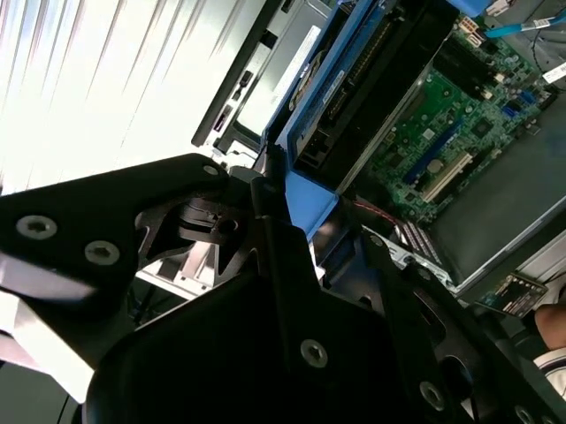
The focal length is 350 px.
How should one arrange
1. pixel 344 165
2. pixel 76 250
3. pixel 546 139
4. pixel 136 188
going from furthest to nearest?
1. pixel 546 139
2. pixel 344 165
3. pixel 136 188
4. pixel 76 250

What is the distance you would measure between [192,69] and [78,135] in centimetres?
19.6

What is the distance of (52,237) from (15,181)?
0.596 metres

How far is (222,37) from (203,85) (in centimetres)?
6.3

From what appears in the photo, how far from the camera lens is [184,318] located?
0.218 ft

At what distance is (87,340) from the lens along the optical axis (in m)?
0.062

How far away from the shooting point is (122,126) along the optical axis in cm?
48.5

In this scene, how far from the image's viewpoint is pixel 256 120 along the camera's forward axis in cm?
31.8

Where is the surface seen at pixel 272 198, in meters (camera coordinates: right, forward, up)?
(-0.003, 0.112, 0.004)

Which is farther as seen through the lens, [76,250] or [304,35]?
[304,35]

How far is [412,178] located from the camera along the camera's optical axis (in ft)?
1.630

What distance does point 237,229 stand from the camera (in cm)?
11.1

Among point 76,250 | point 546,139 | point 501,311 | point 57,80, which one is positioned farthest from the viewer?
point 501,311

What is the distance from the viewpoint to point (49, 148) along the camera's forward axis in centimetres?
50.4

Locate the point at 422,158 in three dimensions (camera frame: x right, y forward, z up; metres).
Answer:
(0.195, 0.482, 0.072)

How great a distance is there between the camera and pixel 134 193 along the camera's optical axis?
0.084 metres

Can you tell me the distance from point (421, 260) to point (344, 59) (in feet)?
0.952

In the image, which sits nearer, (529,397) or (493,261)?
(529,397)

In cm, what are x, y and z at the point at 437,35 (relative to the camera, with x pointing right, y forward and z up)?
(5.9, 13.1, 6.6)

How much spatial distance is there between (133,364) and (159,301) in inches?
58.10

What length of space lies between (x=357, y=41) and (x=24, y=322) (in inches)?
5.54

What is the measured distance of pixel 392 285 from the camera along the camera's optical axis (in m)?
0.097
